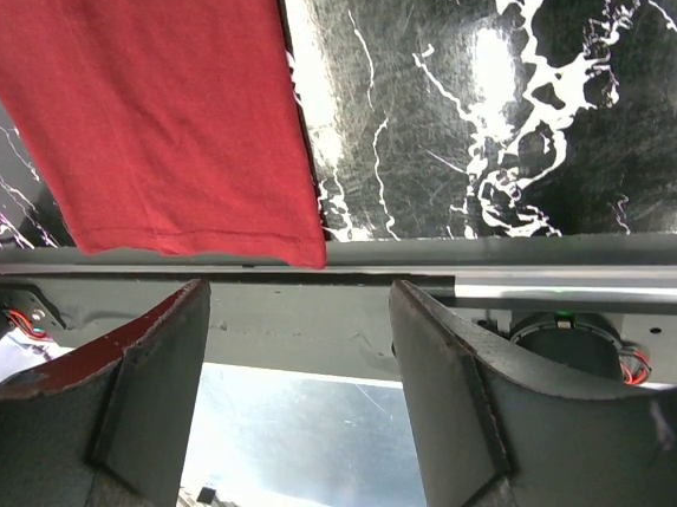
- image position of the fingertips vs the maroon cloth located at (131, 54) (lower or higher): Lower
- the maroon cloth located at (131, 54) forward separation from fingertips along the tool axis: 18 centimetres
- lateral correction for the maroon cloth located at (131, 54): Left 10 centimetres
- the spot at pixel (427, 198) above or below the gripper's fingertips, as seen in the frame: Above
